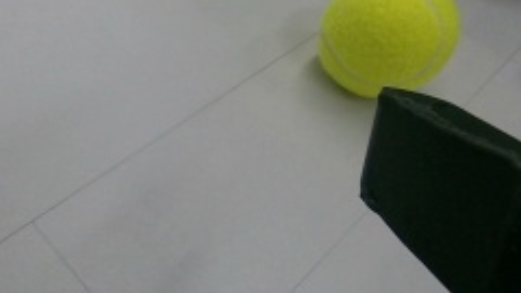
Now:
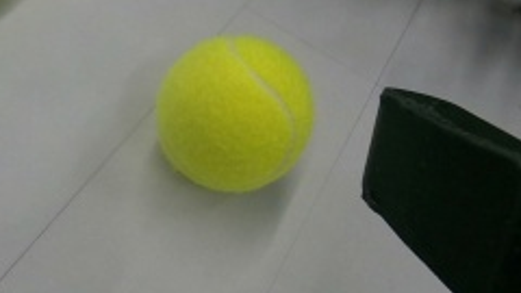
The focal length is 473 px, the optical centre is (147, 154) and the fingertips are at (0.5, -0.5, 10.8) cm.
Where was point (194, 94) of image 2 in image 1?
out of view
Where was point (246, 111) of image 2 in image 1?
[405, 12]
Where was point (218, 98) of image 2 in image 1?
[383, 1]
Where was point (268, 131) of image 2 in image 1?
[421, 29]
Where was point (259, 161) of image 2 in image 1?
[409, 57]
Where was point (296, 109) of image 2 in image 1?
[446, 19]
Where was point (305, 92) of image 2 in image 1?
[454, 12]
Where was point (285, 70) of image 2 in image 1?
out of view
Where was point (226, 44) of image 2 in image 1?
out of view
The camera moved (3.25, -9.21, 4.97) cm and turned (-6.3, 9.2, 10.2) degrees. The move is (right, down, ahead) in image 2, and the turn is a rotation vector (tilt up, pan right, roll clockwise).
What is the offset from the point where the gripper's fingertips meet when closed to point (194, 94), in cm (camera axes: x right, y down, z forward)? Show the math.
Same point in image 1: out of view, so can't triangulate
Estimated depth ≈ 18.0 cm
Right of the camera = (x - centre x) × depth / focal length = (194 - 147) × 18.0 / 473 = 1.8 cm
Down from the camera = (y - centre y) × depth / focal length = (94 - 154) × 18.0 / 473 = -2.3 cm
From the fingertips = (right, down, depth) - fingertips = (1.8, -2.3, 18.0) - (0.5, -0.5, 10.8) = (1.3, -1.8, 7.2) cm
Between the fingers? no
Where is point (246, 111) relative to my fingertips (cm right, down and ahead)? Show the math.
Same point in image 1: (405, 12)
Lens distortion: small
With the camera's turn undone = (405, 12) rotated by (6.3, -9.2, -10.2) degrees = (291, -72)
Shift in y = -72 - 111 = -183 px
Pixels from centre = -72 - 154 = -226 px
Depth = (focal length × move down - pixels from centre × move ahead) / shift = (473 × (-9.21) - (-226) × 4.97) / (-183) = (-4356.33 - (-1123.22)) / (-183) = -3233.11 / (-183) = 17.7 cm
Right of the camera = (x - centre x) × depth / focal length = (246 - 147) × 17.7 / 473 = 3.7 cm
Down from the camera = (y - centre y) × depth / focal length = (111 - 154) × 17.7 / 473 = -1.6 cm
From the fingertips = (right, down, depth) - fingertips = (3.7, -1.6, 17.7) - (0.5, -0.5, 10.8) = (3.2, -1.1, 6.9) cm
Between the fingers? no
